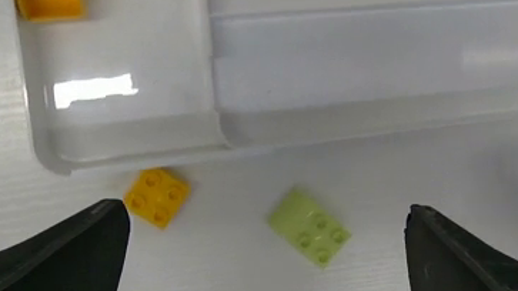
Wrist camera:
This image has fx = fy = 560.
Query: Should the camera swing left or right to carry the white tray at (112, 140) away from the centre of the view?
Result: Right.
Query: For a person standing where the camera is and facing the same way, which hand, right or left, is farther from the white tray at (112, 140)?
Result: Right.
